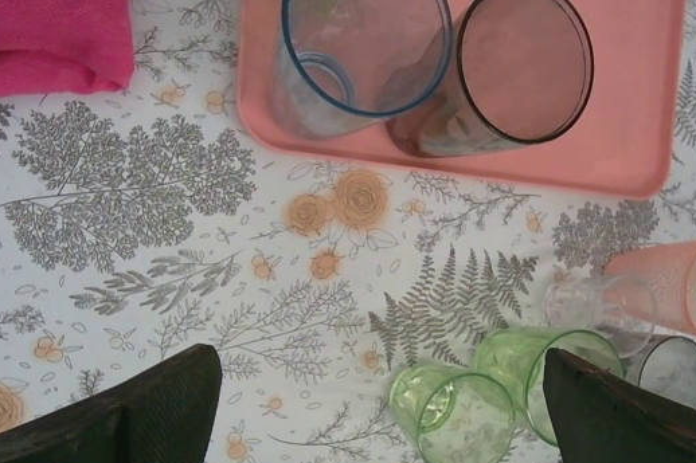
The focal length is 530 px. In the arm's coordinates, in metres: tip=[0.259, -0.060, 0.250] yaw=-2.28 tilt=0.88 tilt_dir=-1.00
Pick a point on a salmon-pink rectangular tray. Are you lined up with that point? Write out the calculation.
Salmon-pink rectangular tray: pixel (614, 155)
Spot straight below the gripper: (272, 304)
Offset right in the image ≈ 0.300 m
Offset up in the image ≈ 0.127 m
Image right, in the arm's axes = (cos(yaw), sin(yaw)) = (cos(-2.28), sin(-2.28)) = (-0.651, -0.759)
Image up, in the arm's axes = (-sin(yaw), cos(yaw)) = (0.759, -0.651)
Move = offset right · image right + offset up · image up = 0.300 · (-0.651, -0.759) + 0.127 · (0.759, -0.651) = (-0.099, -0.310) m
New position = tip + move = (0.259, -0.060) + (-0.099, -0.310) = (0.160, -0.370) m
Length of the move = √((-0.099)² + (-0.310)²) = 0.325 m
Lined up (within 0.02 m)? 0.325 ≥ 0.02, so no
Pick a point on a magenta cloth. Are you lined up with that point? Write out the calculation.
Magenta cloth: pixel (32, 28)
Spot straight below the gripper: (272, 304)
Offset right in the image ≈ -0.136 m
Offset up in the image ≈ 0.159 m
Image right, in the arm's axes = (cos(yaw), sin(yaw)) = (cos(-2.28), sin(-2.28)) = (-0.651, -0.759)
Image up, in the arm's axes = (-sin(yaw), cos(yaw)) = (0.759, -0.651)
Move = offset right · image right + offset up · image up = -0.136 · (-0.651, -0.759) + 0.159 · (0.759, -0.651) = (0.209, 0.000) m
New position = tip + move = (0.259, -0.060) + (0.209, 0.000) = (0.468, -0.060) m
Length of the move = √(0.209² + 0.000²) = 0.209 m
Lined up (within 0.02 m)? 0.209 ≥ 0.02, so no
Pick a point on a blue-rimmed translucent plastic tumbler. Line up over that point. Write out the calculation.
Blue-rimmed translucent plastic tumbler: pixel (367, 31)
Spot straight below the gripper: (272, 304)
Offset right in the image ≈ 0.049 m
Offset up in the image ≈ 0.170 m
Image right, in the arm's axes = (cos(yaw), sin(yaw)) = (cos(-2.28), sin(-2.28)) = (-0.651, -0.759)
Image up, in the arm's axes = (-sin(yaw), cos(yaw)) = (0.759, -0.651)
Move = offset right · image right + offset up · image up = 0.049 · (-0.651, -0.759) + 0.170 · (0.759, -0.651) = (0.097, -0.148) m
New position = tip + move = (0.259, -0.060) + (0.097, -0.148) = (0.356, -0.208) m
Length of the move = √(0.097² + (-0.148)²) = 0.177 m
Lined up before moving (within 0.02 m)? 0.177 ≥ 0.02, so no
